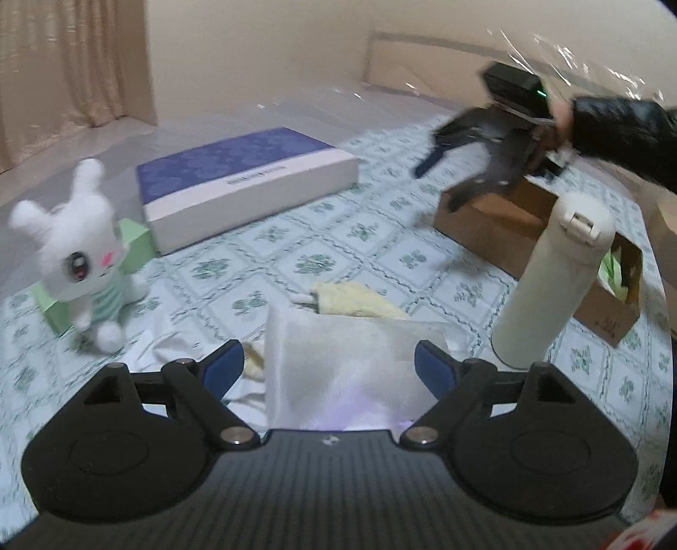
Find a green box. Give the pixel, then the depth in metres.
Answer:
(135, 250), 0.358 metres

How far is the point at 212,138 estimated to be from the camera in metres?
0.770

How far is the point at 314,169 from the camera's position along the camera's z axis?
47.6cm

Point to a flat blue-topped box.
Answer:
[249, 182]

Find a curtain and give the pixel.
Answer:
(63, 64)

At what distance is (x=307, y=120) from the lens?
0.881 metres

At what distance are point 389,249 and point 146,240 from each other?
32.7 centimetres

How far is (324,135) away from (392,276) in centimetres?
53.5

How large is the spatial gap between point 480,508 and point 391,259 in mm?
370

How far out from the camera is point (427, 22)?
1.192m

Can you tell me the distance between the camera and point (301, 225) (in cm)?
44.9

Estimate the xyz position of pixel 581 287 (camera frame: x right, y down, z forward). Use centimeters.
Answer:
(20.5, 1.6, 19.7)

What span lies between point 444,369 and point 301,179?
1.354ft

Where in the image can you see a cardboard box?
(508, 224)

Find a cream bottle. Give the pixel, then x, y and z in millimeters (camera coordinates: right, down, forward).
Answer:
(554, 279), at (180, 10, 206)

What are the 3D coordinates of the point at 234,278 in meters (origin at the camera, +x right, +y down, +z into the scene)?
(-0.114, 0.013, 0.366)

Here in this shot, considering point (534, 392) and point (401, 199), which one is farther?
point (401, 199)

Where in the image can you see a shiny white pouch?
[343, 372]

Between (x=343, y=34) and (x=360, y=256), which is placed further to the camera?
(x=343, y=34)

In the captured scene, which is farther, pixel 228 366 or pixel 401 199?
pixel 401 199

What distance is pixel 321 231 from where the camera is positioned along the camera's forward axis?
0.441 metres

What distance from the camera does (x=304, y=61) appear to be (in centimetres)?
125.3

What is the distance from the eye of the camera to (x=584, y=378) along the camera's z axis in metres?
0.248
